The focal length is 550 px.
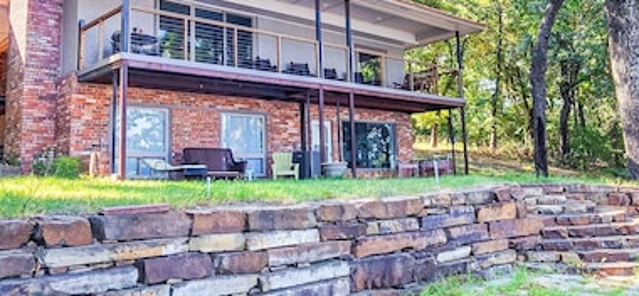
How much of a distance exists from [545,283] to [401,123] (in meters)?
11.1

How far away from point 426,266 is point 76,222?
10.0 feet

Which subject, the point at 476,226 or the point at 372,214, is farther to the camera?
the point at 476,226

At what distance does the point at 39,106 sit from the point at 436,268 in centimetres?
874

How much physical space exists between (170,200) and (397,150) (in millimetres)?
12011

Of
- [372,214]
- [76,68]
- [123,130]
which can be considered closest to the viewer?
[372,214]

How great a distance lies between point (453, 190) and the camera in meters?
5.97

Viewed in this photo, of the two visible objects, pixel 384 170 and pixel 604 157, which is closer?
pixel 384 170

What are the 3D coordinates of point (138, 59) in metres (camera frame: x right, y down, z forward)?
(-2.92, -1.44, 8.93)

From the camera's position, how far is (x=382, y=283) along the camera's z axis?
4.74 meters

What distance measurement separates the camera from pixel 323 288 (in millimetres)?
4326

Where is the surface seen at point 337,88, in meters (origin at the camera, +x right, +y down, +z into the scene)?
(0.39, -1.31, 11.92)

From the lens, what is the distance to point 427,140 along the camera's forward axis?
3141cm

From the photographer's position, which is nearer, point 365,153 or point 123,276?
point 123,276

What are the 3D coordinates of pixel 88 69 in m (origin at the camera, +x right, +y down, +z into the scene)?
(-4.09, -1.39, 9.79)

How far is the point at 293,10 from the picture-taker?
1355cm

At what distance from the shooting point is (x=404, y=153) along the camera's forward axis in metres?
16.1

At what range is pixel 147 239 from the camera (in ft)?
11.7

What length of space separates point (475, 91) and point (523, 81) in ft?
12.6

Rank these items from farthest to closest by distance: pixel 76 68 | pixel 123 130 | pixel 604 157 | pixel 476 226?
pixel 604 157 > pixel 76 68 > pixel 123 130 > pixel 476 226

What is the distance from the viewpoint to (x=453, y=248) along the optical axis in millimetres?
5430

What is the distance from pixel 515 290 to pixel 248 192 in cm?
260

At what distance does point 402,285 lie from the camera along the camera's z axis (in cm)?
486
